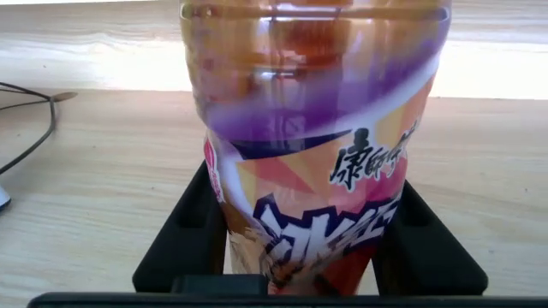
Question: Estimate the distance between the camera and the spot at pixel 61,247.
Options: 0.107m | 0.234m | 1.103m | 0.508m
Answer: 0.234m

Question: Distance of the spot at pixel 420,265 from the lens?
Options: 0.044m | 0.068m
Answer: 0.068m

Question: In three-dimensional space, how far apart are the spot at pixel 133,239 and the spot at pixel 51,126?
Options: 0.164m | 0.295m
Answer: 0.295m

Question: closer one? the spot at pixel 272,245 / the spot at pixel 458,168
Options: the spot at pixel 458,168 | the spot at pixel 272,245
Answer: the spot at pixel 272,245

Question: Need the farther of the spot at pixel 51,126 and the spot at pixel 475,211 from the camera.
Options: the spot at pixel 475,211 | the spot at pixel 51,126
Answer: the spot at pixel 51,126

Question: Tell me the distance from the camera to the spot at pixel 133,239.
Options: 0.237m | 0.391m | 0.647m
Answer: 0.237m

